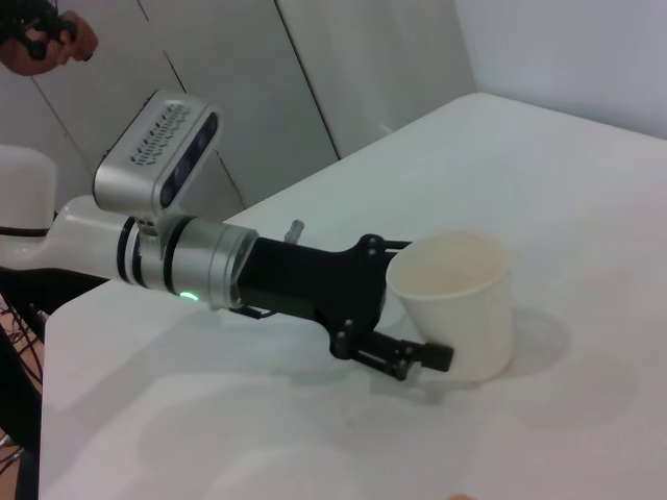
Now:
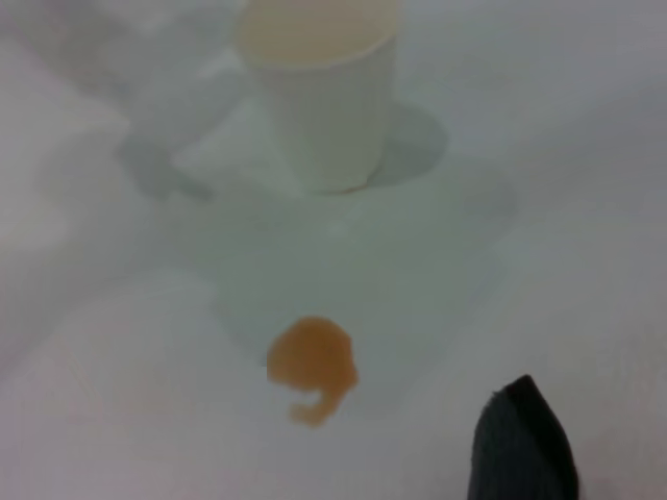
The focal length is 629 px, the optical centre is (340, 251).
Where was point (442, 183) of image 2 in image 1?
[563, 372]
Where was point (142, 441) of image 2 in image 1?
out of view
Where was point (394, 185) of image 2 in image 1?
[522, 376]
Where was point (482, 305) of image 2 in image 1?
[603, 475]
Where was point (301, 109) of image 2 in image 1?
[437, 324]
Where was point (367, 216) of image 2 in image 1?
[501, 402]
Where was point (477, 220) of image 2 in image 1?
[596, 402]
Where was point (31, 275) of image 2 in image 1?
[249, 460]
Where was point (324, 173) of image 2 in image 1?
[462, 369]
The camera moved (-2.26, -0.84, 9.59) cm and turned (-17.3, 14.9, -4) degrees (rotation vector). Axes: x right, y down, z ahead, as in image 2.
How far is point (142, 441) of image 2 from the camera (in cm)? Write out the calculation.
In image 1: out of view, so can't triangulate
Depth by eye: about 24.9 cm
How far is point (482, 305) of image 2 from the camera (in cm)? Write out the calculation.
In image 1: (603, 475)
Lens distortion: small
Without the rotation = (603, 475) rotated by (17.3, -14.9, 4) degrees = (408, 278)
Disparity in x = 408 - 482 = -74 px
Pixels from centre = 408 - 340 = 68 px
Depth = (focal length * move right - pixels from centre * move ahead) / disparity = (629 * (-2.26) - 68 * 9.59) / (-74) = (-1421.54 - 652.12) / (-74) = -2073.66 / (-74) = 28.0 cm
